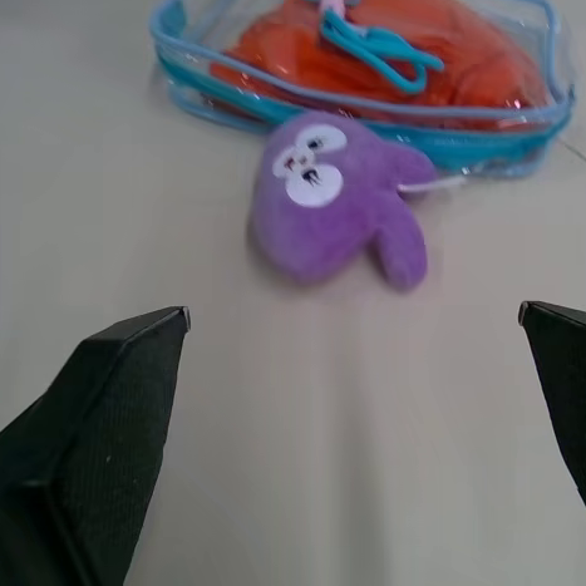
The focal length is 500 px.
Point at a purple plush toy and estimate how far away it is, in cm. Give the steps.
Pixel: (328, 202)
Edge pixels: (257, 191), (408, 207)
Size in pixels = √((408 - 257)² + (207 - 191)²) = 152 px
True size ≈ 6.9 cm
Distance from the camera = focal length × true size / size in pixels = 500 × 6.9 / 152 = 22.7 cm
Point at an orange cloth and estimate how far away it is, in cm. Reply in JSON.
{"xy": [490, 72], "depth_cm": 29.6}
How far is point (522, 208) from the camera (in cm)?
28.2
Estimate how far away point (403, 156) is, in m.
0.243
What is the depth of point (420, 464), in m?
0.191
